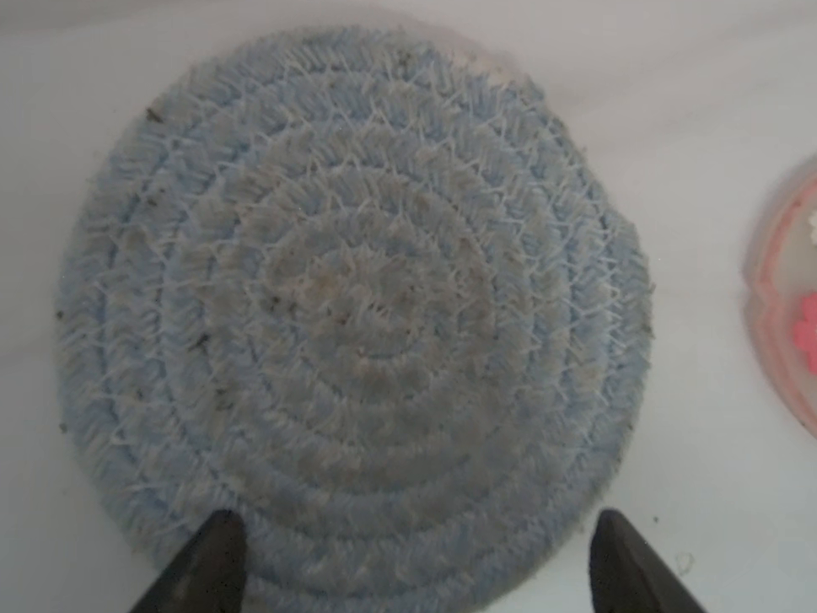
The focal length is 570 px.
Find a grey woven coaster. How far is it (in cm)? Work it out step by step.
Location: (357, 295)
Endpoints: (75, 226), (624, 445)
Size in pixels = √((624 - 75)² + (445 - 226)²) = 591 px
Actual size ≈ 11.2 cm
Depth = focal length × actual size / size in pixels = 570 × 11.2 / 591 = 10.8 cm
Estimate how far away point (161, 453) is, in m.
0.101
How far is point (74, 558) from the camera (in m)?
0.097
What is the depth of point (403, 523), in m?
0.107
